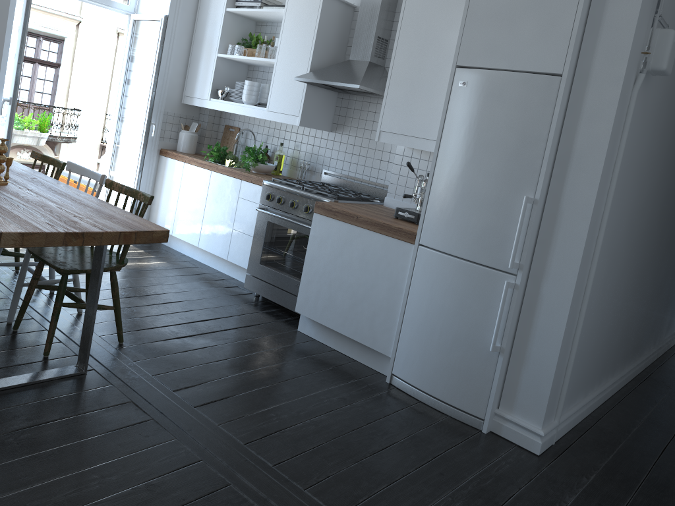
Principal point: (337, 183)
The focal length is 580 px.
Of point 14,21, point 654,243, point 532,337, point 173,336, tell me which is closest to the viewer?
point 532,337

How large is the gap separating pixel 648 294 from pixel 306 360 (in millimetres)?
2513

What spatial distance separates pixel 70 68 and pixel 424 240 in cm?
1194

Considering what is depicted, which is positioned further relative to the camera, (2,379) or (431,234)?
(431,234)

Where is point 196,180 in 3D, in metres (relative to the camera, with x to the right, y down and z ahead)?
(-1.23, -0.03, 5.07)

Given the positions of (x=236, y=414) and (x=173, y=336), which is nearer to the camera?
(x=236, y=414)

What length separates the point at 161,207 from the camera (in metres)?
5.39

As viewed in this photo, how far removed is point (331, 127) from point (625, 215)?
2371mm

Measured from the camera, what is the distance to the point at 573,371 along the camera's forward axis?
3035 mm

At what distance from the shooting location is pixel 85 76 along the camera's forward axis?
13.1 m

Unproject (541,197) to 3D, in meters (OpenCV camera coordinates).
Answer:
(0.99, 0.07, 2.82)

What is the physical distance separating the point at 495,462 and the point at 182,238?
3357mm

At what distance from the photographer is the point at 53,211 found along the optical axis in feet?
8.98

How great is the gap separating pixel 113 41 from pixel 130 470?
12.9 metres

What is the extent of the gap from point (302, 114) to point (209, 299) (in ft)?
5.08

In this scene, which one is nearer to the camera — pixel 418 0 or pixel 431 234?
pixel 431 234

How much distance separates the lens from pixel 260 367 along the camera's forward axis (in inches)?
125

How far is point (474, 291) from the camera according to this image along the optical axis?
2.97m

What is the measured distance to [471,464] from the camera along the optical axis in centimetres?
259

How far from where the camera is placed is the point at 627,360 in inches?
158

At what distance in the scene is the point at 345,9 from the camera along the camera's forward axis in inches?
182

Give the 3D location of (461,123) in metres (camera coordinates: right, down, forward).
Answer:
(0.66, -0.32, 3.08)

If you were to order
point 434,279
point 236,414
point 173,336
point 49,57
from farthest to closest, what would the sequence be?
1. point 49,57
2. point 173,336
3. point 434,279
4. point 236,414
